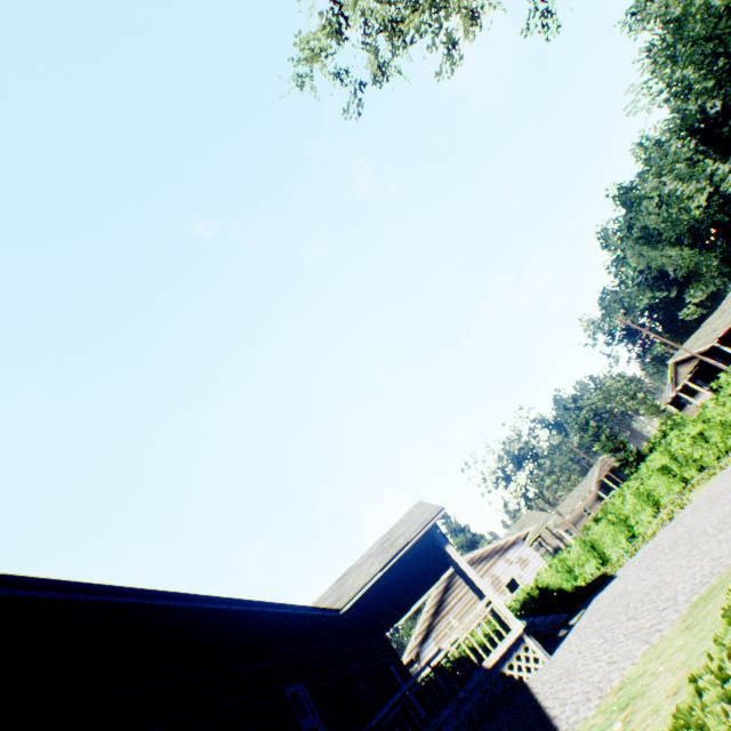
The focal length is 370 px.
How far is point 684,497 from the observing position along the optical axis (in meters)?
15.3

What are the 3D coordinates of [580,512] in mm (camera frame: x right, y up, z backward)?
(38841, -26478, -65938)

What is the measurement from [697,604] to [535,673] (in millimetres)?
6399

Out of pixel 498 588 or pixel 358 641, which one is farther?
pixel 498 588

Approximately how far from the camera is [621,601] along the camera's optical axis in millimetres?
8703

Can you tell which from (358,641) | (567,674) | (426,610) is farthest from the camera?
(426,610)

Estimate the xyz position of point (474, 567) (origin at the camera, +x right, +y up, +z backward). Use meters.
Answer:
(7.35, -13.59, -24.64)

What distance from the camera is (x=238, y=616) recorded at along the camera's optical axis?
6449 millimetres

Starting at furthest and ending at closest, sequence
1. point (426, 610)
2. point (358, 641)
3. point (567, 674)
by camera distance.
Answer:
1. point (426, 610)
2. point (358, 641)
3. point (567, 674)

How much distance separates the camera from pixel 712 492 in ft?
39.3

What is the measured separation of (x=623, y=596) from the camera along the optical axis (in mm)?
9016

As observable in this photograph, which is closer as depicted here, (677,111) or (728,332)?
(728,332)

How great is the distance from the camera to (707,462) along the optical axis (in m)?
20.0

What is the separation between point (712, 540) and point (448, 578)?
20620 mm

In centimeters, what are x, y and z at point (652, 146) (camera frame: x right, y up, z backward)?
(6184, 4709, -7869)

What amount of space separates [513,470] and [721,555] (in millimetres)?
47396

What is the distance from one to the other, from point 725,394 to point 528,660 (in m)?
14.9

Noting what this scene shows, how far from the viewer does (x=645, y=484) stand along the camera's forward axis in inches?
876

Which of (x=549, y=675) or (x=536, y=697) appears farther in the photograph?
(x=549, y=675)

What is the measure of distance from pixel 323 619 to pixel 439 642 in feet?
56.1

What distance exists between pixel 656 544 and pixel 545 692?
7.53 meters

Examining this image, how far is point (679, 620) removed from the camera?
495 cm

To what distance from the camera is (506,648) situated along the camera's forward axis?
979cm
